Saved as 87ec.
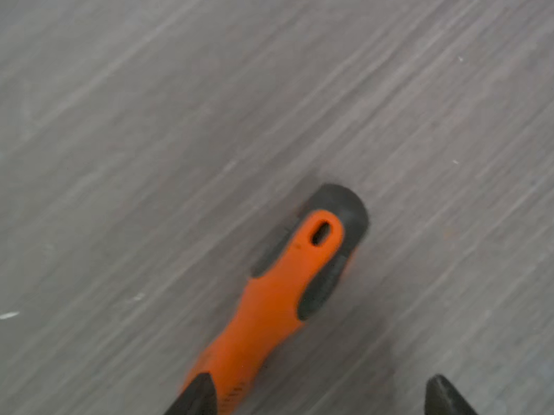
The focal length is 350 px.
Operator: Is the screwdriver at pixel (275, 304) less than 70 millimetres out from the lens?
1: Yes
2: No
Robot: 2
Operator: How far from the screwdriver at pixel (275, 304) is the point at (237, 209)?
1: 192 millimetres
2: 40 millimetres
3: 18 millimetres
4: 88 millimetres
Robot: 2
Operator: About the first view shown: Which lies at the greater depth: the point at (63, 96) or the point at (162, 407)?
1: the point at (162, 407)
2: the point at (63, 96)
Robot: 2
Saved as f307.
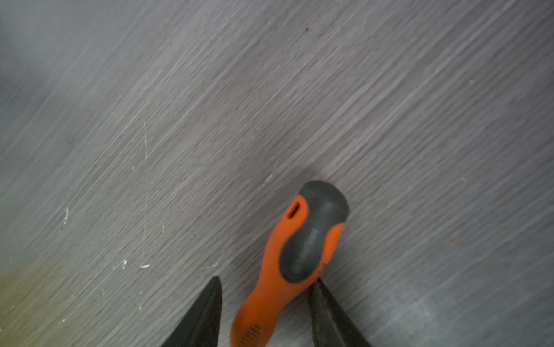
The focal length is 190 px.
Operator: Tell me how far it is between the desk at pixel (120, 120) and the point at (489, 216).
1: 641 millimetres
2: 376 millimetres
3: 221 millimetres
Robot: 3
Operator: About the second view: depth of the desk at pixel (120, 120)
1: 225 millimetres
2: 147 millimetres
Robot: 2
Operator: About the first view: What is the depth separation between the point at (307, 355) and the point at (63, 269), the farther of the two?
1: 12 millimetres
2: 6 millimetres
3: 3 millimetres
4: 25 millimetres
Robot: 4
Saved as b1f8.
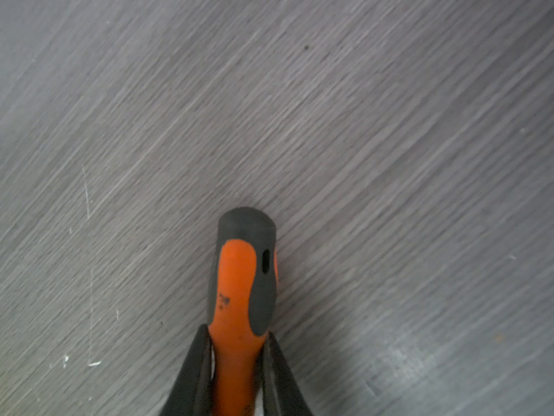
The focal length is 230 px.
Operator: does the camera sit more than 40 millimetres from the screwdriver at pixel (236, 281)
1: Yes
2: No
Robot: 1
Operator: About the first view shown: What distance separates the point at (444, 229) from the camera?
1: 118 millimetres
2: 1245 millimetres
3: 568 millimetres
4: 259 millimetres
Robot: 1
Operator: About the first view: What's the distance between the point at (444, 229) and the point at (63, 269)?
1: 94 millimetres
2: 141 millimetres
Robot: 2
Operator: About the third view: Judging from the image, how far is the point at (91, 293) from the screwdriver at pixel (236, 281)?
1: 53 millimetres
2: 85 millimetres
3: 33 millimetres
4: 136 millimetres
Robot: 2
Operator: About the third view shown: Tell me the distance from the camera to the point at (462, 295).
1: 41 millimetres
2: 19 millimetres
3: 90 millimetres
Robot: 3
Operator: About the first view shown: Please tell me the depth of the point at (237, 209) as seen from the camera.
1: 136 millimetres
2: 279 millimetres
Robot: 1
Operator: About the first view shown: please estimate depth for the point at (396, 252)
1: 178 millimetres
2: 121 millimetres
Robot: 2
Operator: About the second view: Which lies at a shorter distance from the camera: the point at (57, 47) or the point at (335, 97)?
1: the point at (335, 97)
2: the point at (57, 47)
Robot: 1
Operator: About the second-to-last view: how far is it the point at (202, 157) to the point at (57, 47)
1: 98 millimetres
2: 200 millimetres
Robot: 2
